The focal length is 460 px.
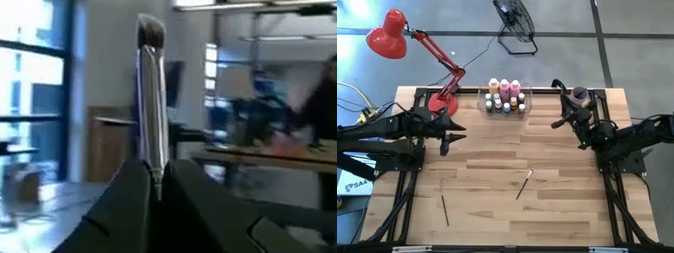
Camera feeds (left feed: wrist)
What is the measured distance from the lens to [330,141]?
10.442 feet

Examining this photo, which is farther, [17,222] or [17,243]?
[17,222]

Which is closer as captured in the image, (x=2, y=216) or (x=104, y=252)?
(x=104, y=252)

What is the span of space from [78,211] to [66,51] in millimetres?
1937

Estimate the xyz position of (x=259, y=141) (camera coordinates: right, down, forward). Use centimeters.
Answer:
(60.8, 9.6, 324.8)

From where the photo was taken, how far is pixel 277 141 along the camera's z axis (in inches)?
123.64

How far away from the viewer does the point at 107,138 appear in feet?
18.052

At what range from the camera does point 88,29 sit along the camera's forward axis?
5253mm

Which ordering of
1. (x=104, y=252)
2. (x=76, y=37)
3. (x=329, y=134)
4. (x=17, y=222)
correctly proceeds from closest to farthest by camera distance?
1. (x=104, y=252)
2. (x=329, y=134)
3. (x=17, y=222)
4. (x=76, y=37)

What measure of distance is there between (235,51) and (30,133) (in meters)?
2.422

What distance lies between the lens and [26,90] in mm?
4784

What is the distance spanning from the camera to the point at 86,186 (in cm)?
527.4

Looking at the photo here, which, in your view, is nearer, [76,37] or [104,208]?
[104,208]

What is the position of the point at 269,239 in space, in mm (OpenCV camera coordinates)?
(14, 16, 69)

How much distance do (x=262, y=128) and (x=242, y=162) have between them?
0.508 meters

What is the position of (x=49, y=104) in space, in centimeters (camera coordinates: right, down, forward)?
(-135.0, -24.9, 507.3)

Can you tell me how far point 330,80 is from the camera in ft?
11.316

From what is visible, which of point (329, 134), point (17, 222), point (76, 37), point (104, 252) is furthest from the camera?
point (76, 37)

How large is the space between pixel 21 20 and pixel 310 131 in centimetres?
308.7

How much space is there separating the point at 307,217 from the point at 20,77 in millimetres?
3217

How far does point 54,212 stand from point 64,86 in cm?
163.4

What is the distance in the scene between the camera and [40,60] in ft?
16.186

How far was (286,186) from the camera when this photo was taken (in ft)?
12.698
